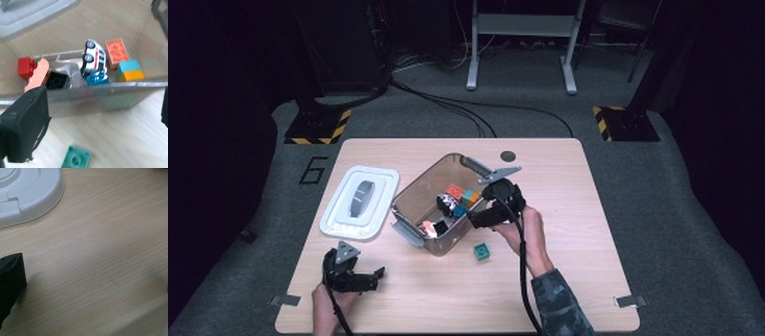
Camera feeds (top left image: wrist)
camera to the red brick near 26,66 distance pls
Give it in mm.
~251 mm
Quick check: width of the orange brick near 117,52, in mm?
~35 mm
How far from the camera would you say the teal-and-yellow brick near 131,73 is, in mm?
~247 mm
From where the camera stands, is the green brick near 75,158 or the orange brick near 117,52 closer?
the green brick
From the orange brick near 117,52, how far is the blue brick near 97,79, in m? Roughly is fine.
~0.07 m
